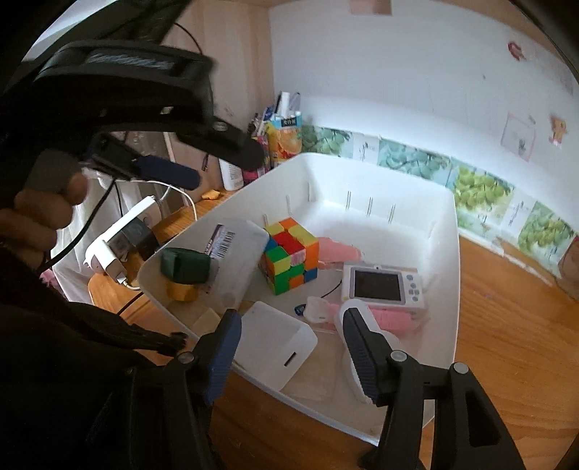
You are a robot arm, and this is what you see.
| the surface at <282, 125> z-depth | 404 mm |
| spatial distance the surface at <220, 262> to the surface at <370, 318> | 137 mm |
| the surface at <220, 262> camera depth | 191 mm |
| straight-line distance the surface at <166, 120> to the surface at <394, 203> | 317 mm |
| the surface at <440, 239> depth estimate | 245 mm |
| camera-nearest of the surface at <394, 203> and the surface at <454, 276> | the surface at <454, 276> |
